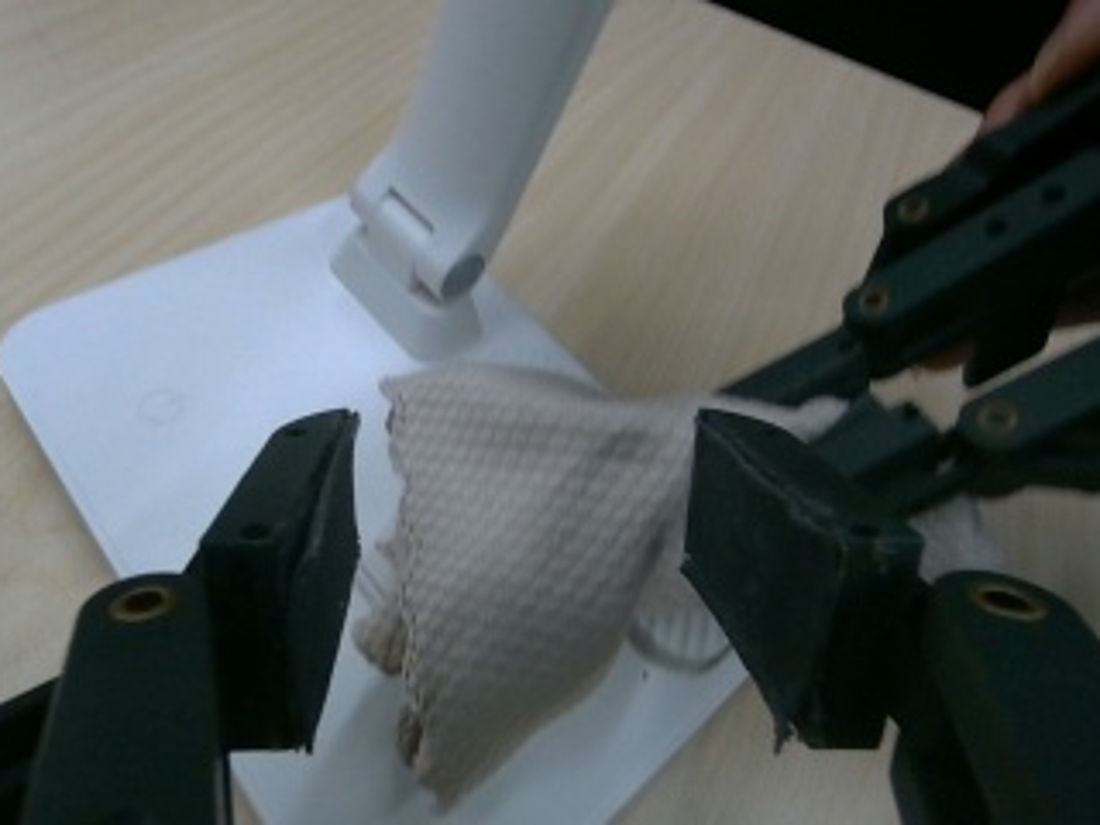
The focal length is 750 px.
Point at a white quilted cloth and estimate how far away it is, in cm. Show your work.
Pixel: (541, 465)
Edges: (395, 378), (638, 602)
Span in pixels = √((638 - 395)² + (602 - 378)²) = 330 px
Physical span ≈ 5.3 cm
Depth = focal length · physical span / span in pixels = 750 · 5.3 / 330 = 12.0 cm
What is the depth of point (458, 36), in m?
0.16
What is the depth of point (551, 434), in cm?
11.5
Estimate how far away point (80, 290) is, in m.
0.21
